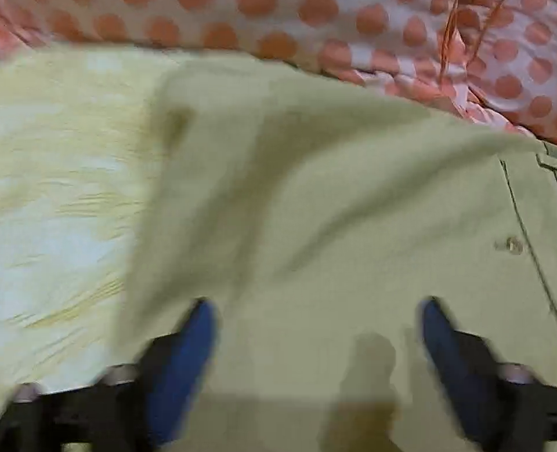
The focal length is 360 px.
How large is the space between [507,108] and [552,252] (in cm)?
19.1

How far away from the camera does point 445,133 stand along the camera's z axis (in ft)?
0.648

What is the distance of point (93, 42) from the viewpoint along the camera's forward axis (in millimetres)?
230

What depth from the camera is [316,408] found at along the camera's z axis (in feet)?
0.423

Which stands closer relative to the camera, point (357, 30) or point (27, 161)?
point (27, 161)

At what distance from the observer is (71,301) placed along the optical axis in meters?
0.132

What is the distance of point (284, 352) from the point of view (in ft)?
0.445

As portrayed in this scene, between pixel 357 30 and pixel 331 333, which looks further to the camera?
pixel 357 30

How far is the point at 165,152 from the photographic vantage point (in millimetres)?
188

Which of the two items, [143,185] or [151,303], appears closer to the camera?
[151,303]

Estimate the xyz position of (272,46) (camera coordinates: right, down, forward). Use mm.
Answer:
(-7, -135, 247)

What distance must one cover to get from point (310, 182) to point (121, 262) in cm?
9.3

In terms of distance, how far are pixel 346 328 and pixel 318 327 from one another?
0.012 meters

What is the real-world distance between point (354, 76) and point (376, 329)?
0.204 m

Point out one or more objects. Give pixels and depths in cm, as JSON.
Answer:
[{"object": "yellow bedsheet", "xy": [18, 196], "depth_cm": 15.0}, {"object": "pants", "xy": [332, 207], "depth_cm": 16.1}]

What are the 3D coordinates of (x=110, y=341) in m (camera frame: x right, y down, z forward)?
(-0.068, 0.046, 0.127)

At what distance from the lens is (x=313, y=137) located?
0.169 meters

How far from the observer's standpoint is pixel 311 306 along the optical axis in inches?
5.59
